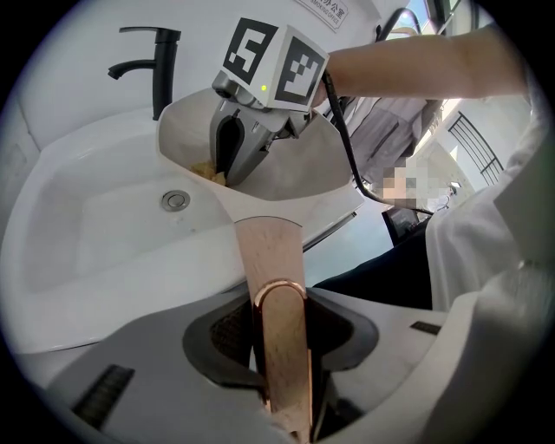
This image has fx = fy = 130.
(1) Determine whether pixel (168, 211) is located at a distance greater than 50 centimetres from the camera. True or false?
Solution: False
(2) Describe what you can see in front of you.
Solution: You are gripping a cream-coloured pan by its wood-look handle over a white sink with a black faucet. Another gripper, with black and white markers on top, reaches into the pan holding something yellowish. A person's arm and light-coloured clothing are visible on the right.
(3) So how far away from us is pixel (264, 108) in this picture? (Unit: cm) Leave out the unit.
Solution: 9.7
(4) Estimate how far from the lens the scrubber at pixel (205, 171) is. (Unit: cm) Leave out the unit.
Solution: 15.7
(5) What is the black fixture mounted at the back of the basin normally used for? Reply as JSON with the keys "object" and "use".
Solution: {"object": "faucet", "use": "supplying water to the sink"}
(6) So which is further, pixel (192, 203) or pixel (226, 118)?
Solution: pixel (192, 203)
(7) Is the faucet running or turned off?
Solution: Turned off
